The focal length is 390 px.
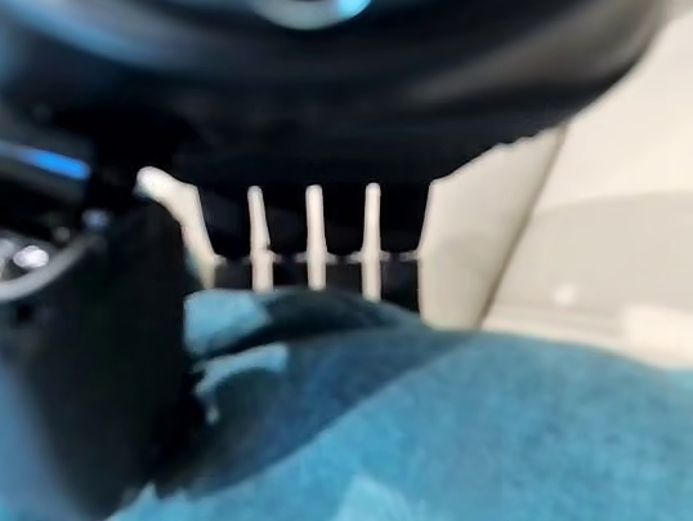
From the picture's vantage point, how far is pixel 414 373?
77mm

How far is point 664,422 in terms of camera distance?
69mm

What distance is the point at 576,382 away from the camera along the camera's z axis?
2.95 inches

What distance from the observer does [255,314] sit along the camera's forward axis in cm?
9.4

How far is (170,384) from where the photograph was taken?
7.1 centimetres

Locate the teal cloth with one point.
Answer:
[441, 454]

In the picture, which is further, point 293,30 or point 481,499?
point 481,499

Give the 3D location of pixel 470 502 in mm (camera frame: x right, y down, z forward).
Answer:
(20, 39, 64)

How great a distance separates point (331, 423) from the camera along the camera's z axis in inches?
2.85

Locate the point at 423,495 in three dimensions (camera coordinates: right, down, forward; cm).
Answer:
(1.3, 3.9, 6.5)

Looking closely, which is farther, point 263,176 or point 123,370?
point 263,176

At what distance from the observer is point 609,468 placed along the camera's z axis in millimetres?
64

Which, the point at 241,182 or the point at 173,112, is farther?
the point at 241,182

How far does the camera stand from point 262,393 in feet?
0.25

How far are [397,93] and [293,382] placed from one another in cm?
5.5

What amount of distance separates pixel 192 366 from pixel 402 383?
0.04 m

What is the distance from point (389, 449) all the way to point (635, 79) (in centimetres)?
30.0

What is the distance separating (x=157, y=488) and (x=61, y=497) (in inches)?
0.60
